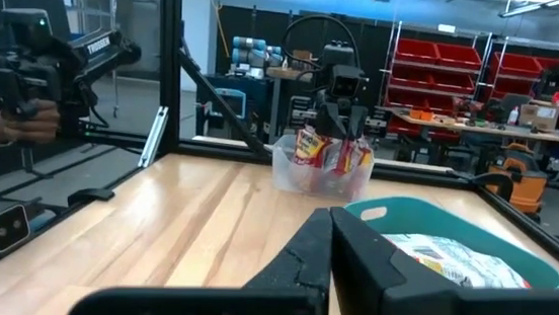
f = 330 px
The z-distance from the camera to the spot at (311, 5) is 4.810 m.
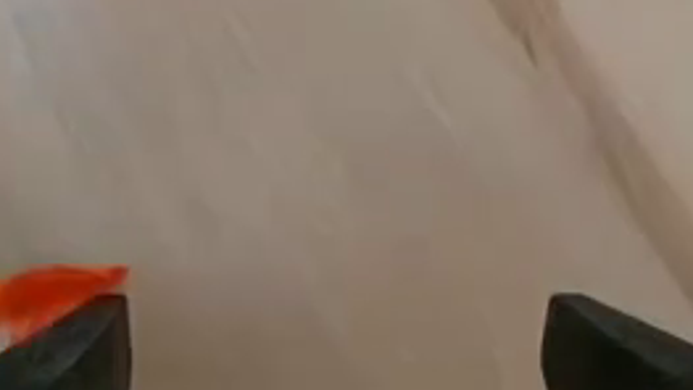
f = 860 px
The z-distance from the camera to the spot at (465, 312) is 0.174 m.
